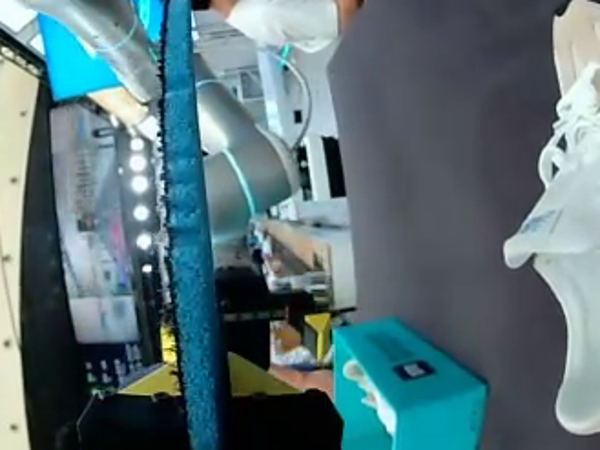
Q1. How far away from the viewer does pixel (486, 319) sit?
A1. 18.4 inches.

Q2. Guess how far pixel (496, 257) is from the lens.
A2. 17.2 inches.

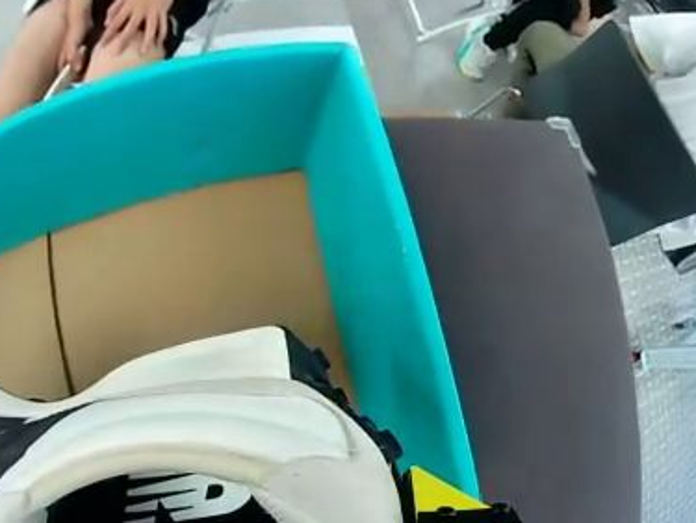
Q3. How far away from the viewer does the brown cardboard floor at (173, 279) sit?
A3. 10.1 inches.

Q4. Guess how far pixel (225, 262) is from the lens.
A4. 10.6 inches.

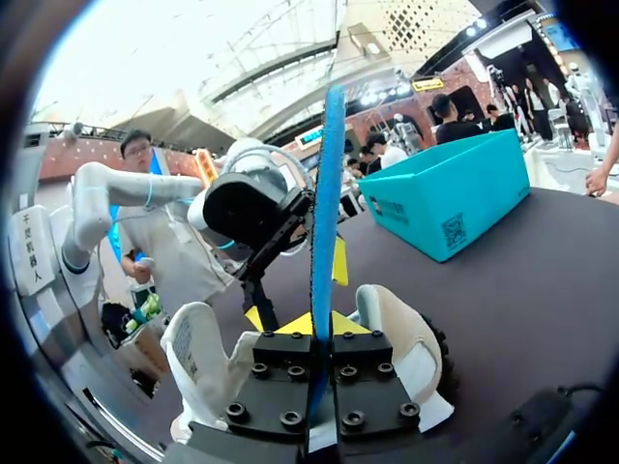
Q5. How far away from the viewer does pixel (305, 213) sit?
A5. 8.0 inches.

Q6. Guess how far pixel (369, 74) is from the lens.
A6. 201.6 inches.

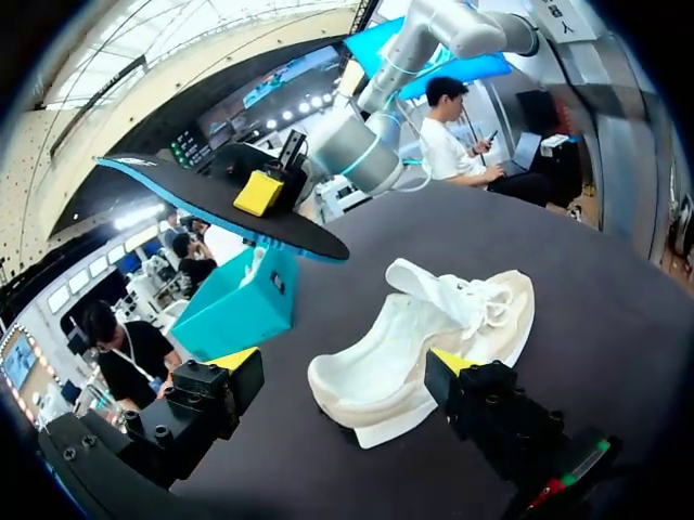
Q7. How far away from the viewer does the insole at (218, 199) sit?
A7. 5.0 inches.

Q8. Guess how far pixel (267, 336) is from the lens.
A8. 18.8 inches.

